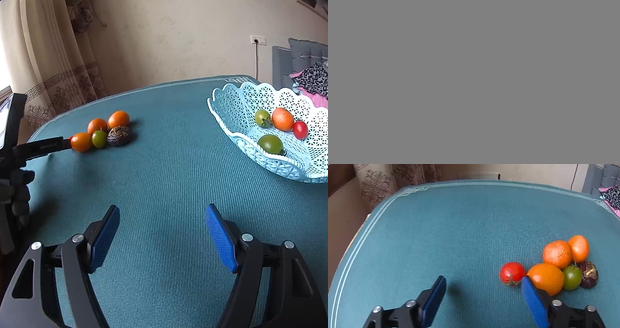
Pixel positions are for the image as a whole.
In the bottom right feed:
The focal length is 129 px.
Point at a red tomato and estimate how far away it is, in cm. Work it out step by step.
Position in the image: (512, 273)
Opposite edges: (511, 261), (514, 283)
Apparent size = √((514 - 511)² + (283 - 261)²) = 22 px
Actual size ≈ 2.2 cm
Depth = focal length · actual size / apparent size = 129 · 2.2 / 22 = 12.9 cm
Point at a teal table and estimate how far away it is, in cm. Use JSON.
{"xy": [463, 233], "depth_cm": 18.1}
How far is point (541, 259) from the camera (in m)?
0.155
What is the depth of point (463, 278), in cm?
13.7
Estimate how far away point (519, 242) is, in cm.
17.4
